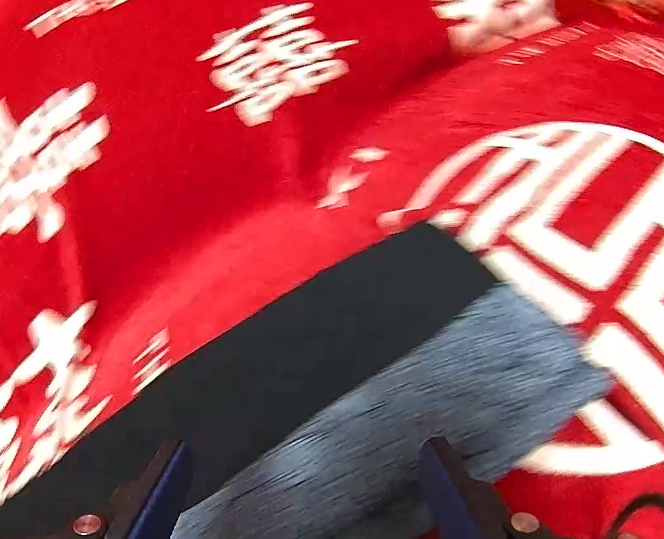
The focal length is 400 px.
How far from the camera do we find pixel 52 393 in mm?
393

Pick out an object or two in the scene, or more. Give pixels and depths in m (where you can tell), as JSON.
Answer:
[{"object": "red blanket", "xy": [161, 175], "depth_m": 0.432}, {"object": "dark pants", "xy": [288, 342], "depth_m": 0.211}, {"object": "patterned band", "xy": [378, 444]}]

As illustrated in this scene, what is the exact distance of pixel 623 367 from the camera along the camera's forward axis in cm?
14.8

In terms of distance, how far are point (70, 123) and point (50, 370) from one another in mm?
319

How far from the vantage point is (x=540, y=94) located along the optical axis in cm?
34.9

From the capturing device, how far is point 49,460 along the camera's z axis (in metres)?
0.276

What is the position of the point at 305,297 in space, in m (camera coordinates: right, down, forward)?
(-0.016, 0.016, 0.230)

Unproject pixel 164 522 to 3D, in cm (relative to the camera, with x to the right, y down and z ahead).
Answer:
(-4.2, 6.2, 7.8)

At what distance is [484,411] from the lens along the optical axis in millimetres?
147

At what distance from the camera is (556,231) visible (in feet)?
0.722

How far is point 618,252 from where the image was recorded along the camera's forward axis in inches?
7.41

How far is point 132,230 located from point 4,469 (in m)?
0.363

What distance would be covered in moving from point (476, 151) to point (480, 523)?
0.312m

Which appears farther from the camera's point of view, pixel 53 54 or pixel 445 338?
pixel 53 54

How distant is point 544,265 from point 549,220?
38mm

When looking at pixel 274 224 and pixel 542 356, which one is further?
pixel 274 224

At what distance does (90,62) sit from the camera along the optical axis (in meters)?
0.392

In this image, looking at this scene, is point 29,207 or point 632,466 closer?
point 632,466
